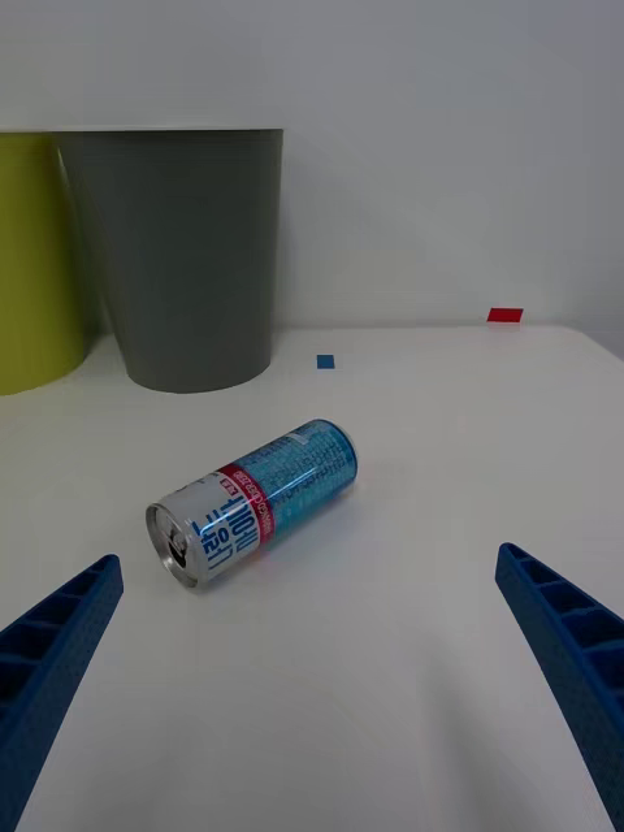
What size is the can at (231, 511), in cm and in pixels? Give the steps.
Real span ≈ 14.0 cm
Edges: (159, 555), (351, 440)
Apparent span = √((351 − 159)² + (555 − 440)²) = 224 px
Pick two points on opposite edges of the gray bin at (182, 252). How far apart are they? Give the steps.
Real span ≈ 22.8 cm
Edges: (170, 131), (170, 390)
Apparent span = 390 − 131 = 259 px
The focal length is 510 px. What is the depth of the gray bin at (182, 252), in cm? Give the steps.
Depth = focal length × real span ÷ apparent span = 510 × 22.8 ÷ 259 = 44.9 cm
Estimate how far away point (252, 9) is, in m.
0.488
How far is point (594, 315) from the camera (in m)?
0.671
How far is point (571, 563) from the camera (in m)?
0.306
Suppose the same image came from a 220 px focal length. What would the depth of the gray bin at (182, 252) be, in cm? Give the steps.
Depth = focal length × real span ÷ apparent span = 220 × 22.8 ÷ 259 = 19.4 cm
